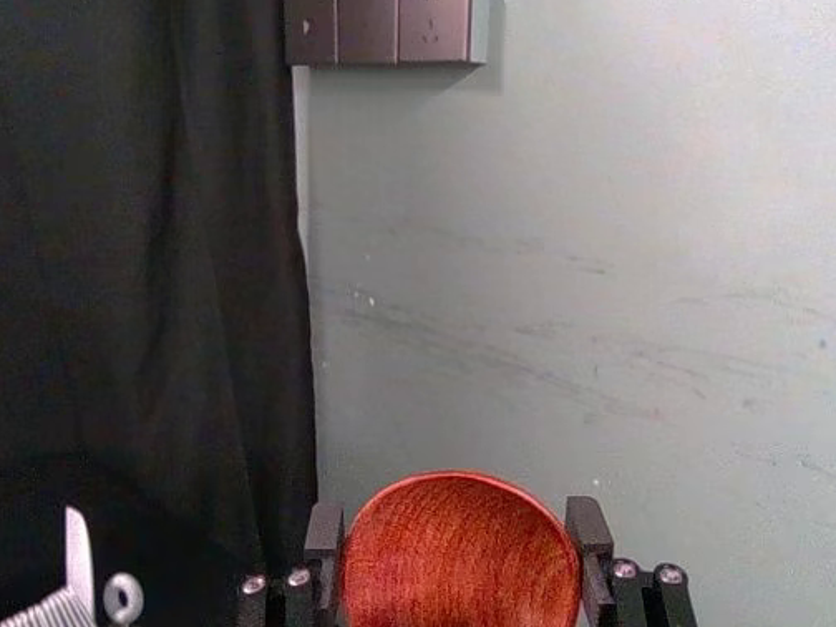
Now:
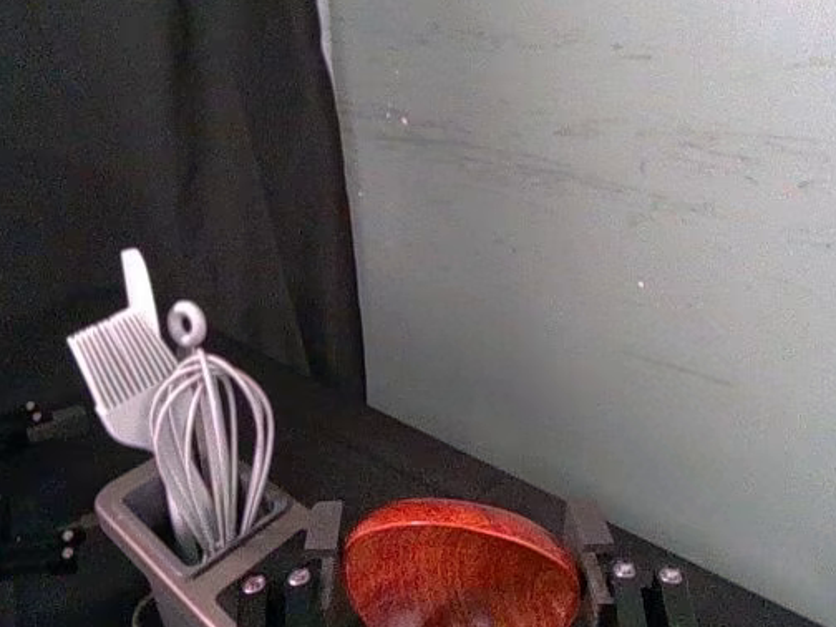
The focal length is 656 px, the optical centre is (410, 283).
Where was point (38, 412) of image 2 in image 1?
out of view
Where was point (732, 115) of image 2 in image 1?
[679, 332]
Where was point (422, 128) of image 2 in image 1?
[388, 310]
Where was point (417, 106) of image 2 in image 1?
[385, 288]
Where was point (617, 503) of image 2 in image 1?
out of view
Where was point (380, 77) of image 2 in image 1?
[352, 257]
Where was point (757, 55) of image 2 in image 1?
[700, 282]
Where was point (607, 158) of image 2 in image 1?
[564, 357]
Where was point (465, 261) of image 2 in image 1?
[424, 439]
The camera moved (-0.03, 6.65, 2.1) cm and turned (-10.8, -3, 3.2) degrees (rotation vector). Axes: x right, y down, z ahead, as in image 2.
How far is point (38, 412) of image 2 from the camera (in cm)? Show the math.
Same point in image 1: out of view, so can't triangulate
Estimated depth ≈ 40.8 cm
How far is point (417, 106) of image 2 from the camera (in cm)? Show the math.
Same point in image 1: (385, 288)
Lens distortion: small
Without the rotation = (385, 288) rotated by (10.8, 3, -3.2) degrees = (416, 164)
Disparity in y = 164 - 106 = 58 px
Pixels from centre = 164 - 283 = -119 px
Depth = (focal length × move down - pixels from centre × move ahead) / disparity = (656 × 6.65 - (-119) × 2.1) / 58 = (4362.4 - (-249.9)) / 58 = 4612.3 / 58 = 79.5 cm
